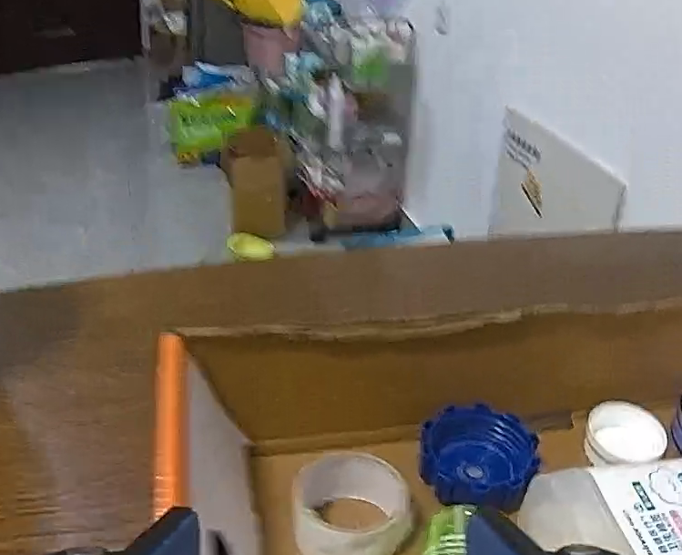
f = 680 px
Query: which one is more distant the white labelled bottle at column 628, row 509 or pixel column 654, row 387
Result: pixel column 654, row 387
Query: Distance, pixel column 561, row 10 to the white labelled bottle at column 628, row 509? Report lengths in metres. Number only.
Result: 1.20
Query: So how far is pixel column 391, row 142 from pixel column 654, row 387? Report lengths in metres. Number only.
Result: 1.76
Query: How distant is pixel column 15, row 10 from pixel column 283, row 35? Report lengths in metres. Number only.
Result: 2.65
Query: Looking at this photo, what's the depth of pixel column 283, row 35? Report lengths in metres. Number only.
Result: 2.28
Query: which one closer to camera, pixel column 391, row 142 or pixel column 15, row 10?
Result: pixel column 391, row 142
